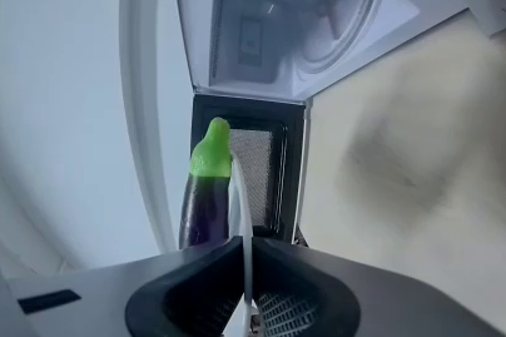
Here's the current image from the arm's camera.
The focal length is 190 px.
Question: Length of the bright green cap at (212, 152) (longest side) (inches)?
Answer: 1.3

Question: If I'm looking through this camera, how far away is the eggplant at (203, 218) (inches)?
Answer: 4.8

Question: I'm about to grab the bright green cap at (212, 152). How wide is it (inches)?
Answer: 0.8

